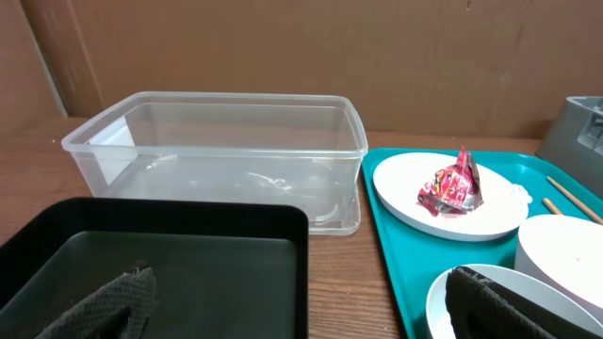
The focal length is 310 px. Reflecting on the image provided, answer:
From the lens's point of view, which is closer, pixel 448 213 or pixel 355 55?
pixel 448 213

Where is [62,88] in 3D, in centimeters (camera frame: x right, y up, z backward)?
(-49.2, 17.0, -62.3)

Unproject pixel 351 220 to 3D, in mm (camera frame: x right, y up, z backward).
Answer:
(60, -60, -366)

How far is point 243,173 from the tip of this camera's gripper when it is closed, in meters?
0.227

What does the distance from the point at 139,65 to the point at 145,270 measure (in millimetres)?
609

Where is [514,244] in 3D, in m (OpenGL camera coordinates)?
(0.236, -0.082, -0.336)

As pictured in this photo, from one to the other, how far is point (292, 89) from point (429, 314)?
0.465m

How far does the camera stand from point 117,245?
1.057ft

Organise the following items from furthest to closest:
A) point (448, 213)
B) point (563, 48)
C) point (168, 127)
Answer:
point (563, 48), point (168, 127), point (448, 213)

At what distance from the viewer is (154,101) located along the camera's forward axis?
1.477ft

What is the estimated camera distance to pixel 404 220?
35.8 centimetres

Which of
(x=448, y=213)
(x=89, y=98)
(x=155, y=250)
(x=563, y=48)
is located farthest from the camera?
(x=89, y=98)

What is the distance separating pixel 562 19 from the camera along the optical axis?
0.496 meters

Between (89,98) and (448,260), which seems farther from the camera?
(89,98)

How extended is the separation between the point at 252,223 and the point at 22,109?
565mm

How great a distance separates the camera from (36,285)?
27.6 centimetres

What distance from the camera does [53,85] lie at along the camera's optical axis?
630 mm

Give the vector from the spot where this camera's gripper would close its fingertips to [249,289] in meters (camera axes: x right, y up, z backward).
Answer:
(-0.047, -0.075, -0.184)

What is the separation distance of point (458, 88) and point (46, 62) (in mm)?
797

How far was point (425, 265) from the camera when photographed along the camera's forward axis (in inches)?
12.25

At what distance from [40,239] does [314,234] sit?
273 mm

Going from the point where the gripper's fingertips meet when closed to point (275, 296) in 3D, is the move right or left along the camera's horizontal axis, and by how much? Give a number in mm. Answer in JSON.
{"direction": "left", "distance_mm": 23}

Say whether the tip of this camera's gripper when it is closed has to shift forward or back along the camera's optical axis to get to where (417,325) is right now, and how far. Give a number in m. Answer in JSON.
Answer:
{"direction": "forward", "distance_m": 0.159}

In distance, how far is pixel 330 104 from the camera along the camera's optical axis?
448 millimetres

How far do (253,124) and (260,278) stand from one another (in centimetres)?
24.8

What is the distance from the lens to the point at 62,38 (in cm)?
57.3

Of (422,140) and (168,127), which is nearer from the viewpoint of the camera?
(168,127)
